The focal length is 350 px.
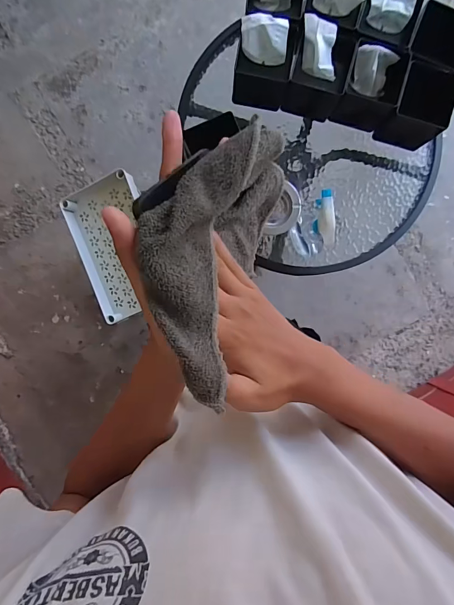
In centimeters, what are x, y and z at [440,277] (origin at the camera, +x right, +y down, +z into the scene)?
(96.3, -11.0, 158.5)

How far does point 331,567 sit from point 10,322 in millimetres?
1677

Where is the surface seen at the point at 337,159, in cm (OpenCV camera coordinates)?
(25.9, -33.6, 82.7)

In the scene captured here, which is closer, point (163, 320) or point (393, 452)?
point (163, 320)

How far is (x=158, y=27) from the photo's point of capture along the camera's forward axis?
151.7 centimetres

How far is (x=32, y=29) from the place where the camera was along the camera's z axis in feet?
4.946

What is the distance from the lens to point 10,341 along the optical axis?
1522 millimetres

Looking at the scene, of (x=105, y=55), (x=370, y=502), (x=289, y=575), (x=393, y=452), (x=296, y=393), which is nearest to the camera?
(x=289, y=575)

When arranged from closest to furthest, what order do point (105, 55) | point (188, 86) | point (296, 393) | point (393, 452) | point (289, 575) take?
point (289, 575), point (296, 393), point (393, 452), point (188, 86), point (105, 55)

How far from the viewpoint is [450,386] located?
1450mm

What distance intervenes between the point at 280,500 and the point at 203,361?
110mm

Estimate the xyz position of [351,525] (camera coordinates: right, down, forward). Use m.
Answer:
(0.077, 0.138, 0.213)

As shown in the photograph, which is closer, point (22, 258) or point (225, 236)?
point (225, 236)

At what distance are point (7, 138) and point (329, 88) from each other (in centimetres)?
140.1

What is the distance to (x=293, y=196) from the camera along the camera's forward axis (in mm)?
741

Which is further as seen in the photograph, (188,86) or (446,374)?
(446,374)

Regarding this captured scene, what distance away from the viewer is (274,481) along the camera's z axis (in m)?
0.252

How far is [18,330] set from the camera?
1517 millimetres

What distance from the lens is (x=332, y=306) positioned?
1517 mm

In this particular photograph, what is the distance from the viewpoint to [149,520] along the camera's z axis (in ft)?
0.735

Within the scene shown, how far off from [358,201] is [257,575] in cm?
80.2

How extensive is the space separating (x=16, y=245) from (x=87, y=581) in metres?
1.614

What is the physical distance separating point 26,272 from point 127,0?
1238 mm
